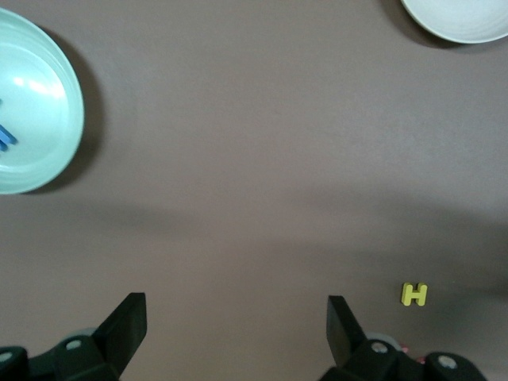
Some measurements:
hmm, the mint plate at (48, 103)... left of my hand or right? Tell me briefly. Left, no doubt.
Starting from the current fingertip position, how should the arm move in the gripper frame to reach the cream plate at (459, 20)? Tell me briefly. Move 9.7 in right, 9.7 in up and 8.4 in forward.
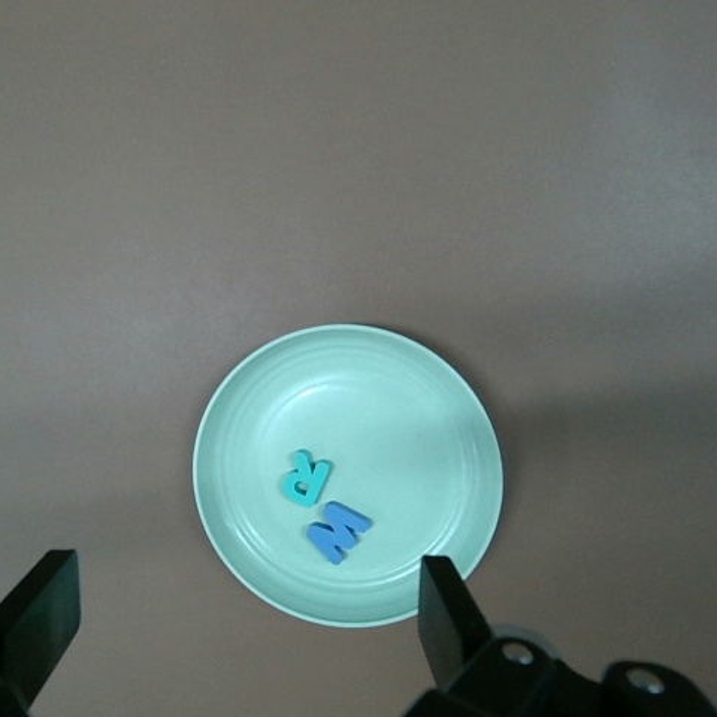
hmm, the plate at (432, 404)... left of my hand or right? Tell me briefly. Right, no doubt.
